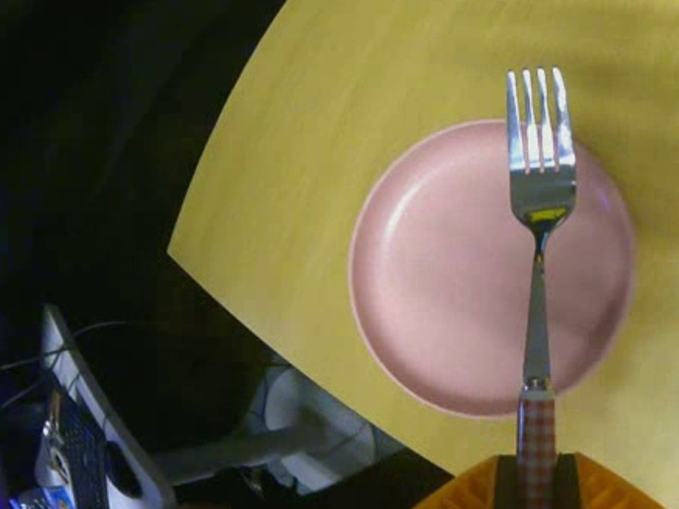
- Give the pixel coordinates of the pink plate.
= (435,281)
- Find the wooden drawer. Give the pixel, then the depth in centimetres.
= Not in frame
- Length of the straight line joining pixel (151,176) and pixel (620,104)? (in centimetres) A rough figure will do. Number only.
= 94
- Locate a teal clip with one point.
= Not visible
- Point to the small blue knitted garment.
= No small blue knitted garment in this image
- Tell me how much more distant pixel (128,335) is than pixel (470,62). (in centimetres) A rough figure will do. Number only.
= 80
